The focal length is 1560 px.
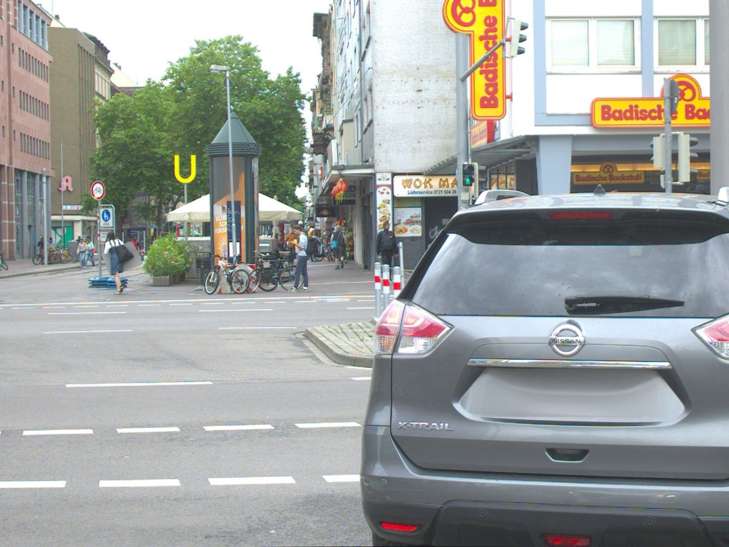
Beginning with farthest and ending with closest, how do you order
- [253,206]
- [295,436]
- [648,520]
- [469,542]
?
[253,206] → [295,436] → [469,542] → [648,520]

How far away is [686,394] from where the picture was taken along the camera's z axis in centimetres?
528

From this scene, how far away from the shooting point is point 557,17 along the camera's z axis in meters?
38.4

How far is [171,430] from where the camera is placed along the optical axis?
12466mm

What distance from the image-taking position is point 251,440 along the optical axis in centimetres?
1169

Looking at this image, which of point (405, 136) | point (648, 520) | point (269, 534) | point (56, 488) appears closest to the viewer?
point (648, 520)

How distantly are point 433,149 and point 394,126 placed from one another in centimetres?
152

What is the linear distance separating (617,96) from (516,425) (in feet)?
111

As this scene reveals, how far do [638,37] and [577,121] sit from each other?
2.64m

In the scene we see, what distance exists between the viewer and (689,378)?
17.2 ft

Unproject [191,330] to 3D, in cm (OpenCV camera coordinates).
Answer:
(-290, 95, 2628)

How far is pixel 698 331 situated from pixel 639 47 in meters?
34.3

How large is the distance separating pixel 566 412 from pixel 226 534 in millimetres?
3133

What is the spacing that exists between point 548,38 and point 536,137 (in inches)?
95.7

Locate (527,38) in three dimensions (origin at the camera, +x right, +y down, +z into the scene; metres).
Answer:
(4.23, -6.03, 40.30)

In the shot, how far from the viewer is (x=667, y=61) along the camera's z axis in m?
38.6

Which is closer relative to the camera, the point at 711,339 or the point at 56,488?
the point at 711,339

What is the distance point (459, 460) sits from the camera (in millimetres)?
5458

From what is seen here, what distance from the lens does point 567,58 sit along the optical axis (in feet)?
127

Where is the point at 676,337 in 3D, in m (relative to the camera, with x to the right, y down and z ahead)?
(1.06, 0.21, 5.28)

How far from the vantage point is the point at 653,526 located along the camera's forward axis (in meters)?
5.25

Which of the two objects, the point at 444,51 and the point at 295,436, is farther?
the point at 444,51

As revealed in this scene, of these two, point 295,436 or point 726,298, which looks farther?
point 295,436
